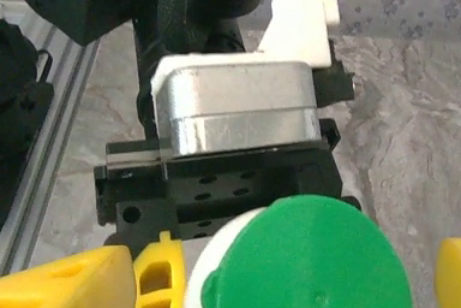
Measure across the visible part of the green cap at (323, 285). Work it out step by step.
True span ~ 4.2 cm
Edge pixels: (204, 285), (408, 285)
Span in the image = 408 - 204 = 204 px
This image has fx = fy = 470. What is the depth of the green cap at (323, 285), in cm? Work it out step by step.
Distance from the camera = focal length * true span / span in the image = 470 * 4.2 / 204 = 9.7 cm
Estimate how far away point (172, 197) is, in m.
0.171
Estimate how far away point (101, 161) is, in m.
0.500
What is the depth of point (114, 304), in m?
0.084
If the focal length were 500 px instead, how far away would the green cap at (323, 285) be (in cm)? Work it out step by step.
Distance from the camera = focal length * true span / span in the image = 500 * 4.2 / 204 = 10.3 cm
